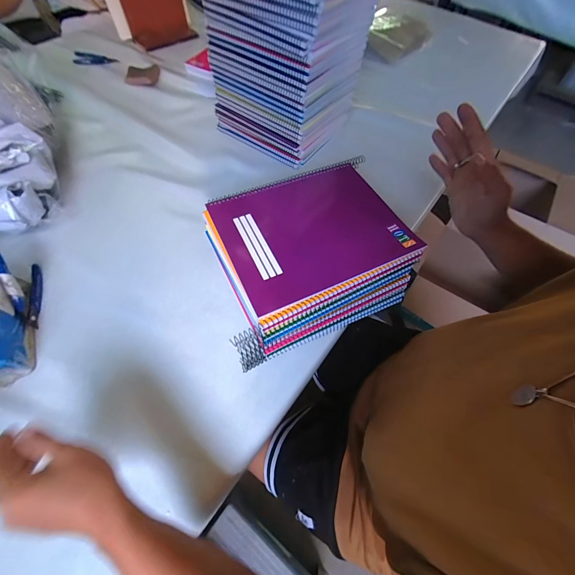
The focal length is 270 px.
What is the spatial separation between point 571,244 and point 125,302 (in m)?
1.250

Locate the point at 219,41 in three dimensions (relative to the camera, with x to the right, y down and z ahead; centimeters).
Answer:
(-13.1, -47.6, 52.9)

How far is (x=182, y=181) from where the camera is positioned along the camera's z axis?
59.4cm

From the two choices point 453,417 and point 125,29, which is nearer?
point 453,417

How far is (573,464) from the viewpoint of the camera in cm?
14.5

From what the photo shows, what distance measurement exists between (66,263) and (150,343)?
22.4 centimetres

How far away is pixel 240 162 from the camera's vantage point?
63.6 centimetres

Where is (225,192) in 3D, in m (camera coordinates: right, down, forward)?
(-0.131, -0.199, 0.576)

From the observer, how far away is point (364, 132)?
0.707 m

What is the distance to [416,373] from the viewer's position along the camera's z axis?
0.318m

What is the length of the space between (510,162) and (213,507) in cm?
154.8

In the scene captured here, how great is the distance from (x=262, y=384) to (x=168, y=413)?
130 millimetres

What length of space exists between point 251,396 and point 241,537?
0.687 meters

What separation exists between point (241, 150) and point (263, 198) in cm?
32.0

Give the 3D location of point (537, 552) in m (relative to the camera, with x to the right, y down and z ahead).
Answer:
(0.124, 0.132, 0.136)

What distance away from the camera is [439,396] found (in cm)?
25.9

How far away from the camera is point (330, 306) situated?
0.372 meters

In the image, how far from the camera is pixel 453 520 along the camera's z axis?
0.178 metres

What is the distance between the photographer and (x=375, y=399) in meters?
0.374

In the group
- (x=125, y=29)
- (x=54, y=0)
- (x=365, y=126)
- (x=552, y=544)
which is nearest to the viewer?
(x=552, y=544)

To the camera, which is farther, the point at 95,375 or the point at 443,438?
the point at 95,375

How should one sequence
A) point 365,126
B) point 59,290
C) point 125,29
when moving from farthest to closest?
point 125,29 → point 365,126 → point 59,290

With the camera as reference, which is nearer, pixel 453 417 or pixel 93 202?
pixel 453 417
